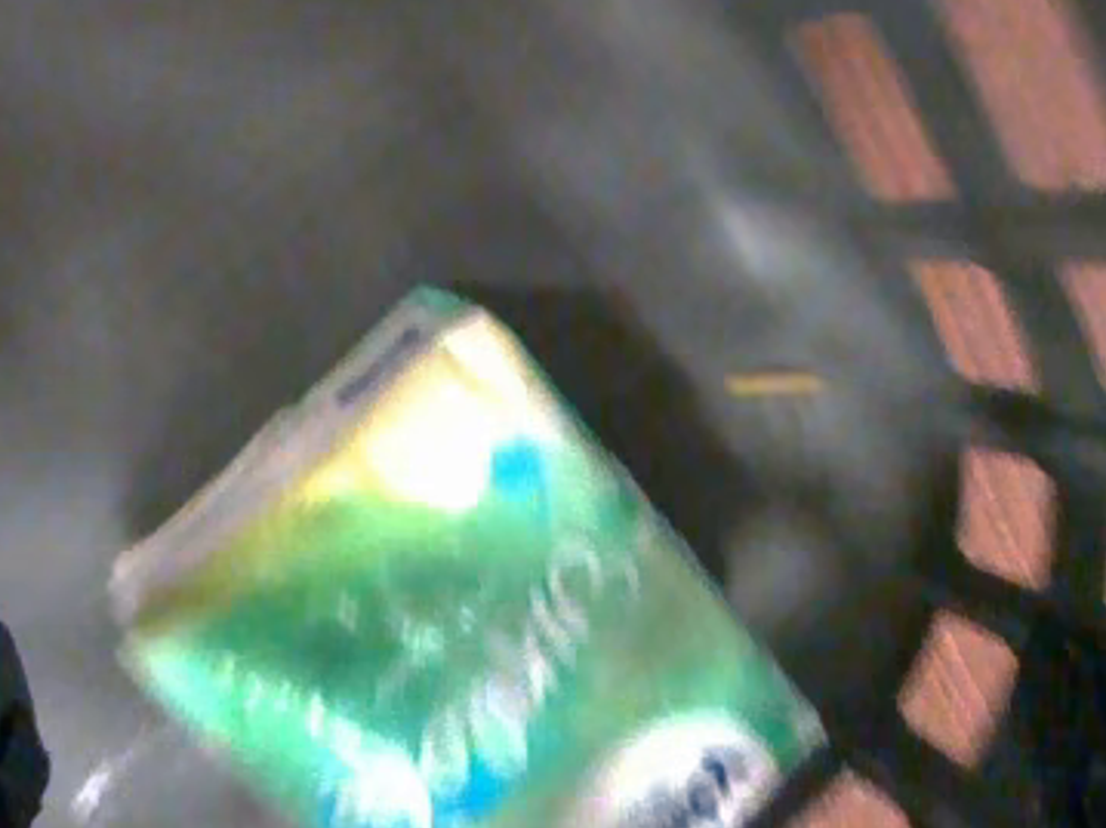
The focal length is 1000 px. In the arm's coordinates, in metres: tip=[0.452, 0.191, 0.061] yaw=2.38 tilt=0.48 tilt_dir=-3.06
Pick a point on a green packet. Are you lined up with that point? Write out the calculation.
Green packet: pixel (435, 629)
Going straight down, the gripper lands at: (498, 640)
Error right in the image: about -0.007 m
Error up in the image: about 0.002 m
Image right, in the arm's axes = (cos(yaw), sin(yaw)) = (cos(2.38), sin(2.38)) = (-0.724, 0.690)
Image up, in the arm's axes = (-sin(yaw), cos(yaw)) = (-0.690, -0.724)
Move = error right * image right + error up * image up = -0.007 * (-0.724, 0.690) + 0.002 * (-0.690, -0.724) = (0.004, -0.006) m
Goal = tip + move = (0.452, 0.191) + (0.004, -0.006) = (0.456, 0.185) m
Length of the move = sqrt(0.004^2 + (-0.006)^2) = 0.007 m
Lined up (within 0.02 m)? 0.007 < 0.02, so yes
